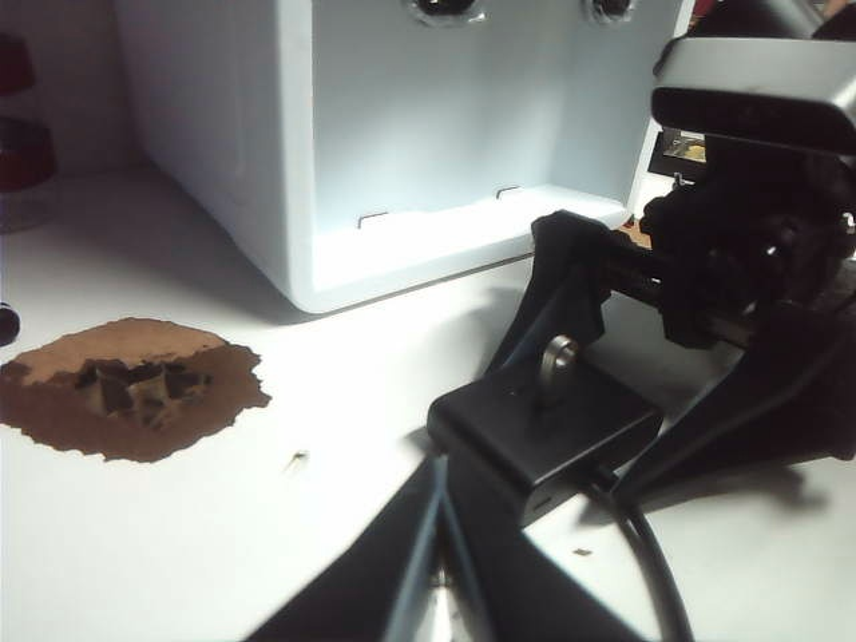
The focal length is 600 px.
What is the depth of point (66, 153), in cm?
39.8
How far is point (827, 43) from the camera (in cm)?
16.7
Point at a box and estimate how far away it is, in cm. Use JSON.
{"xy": [379, 153], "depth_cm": 31.2}
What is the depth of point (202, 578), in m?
0.176
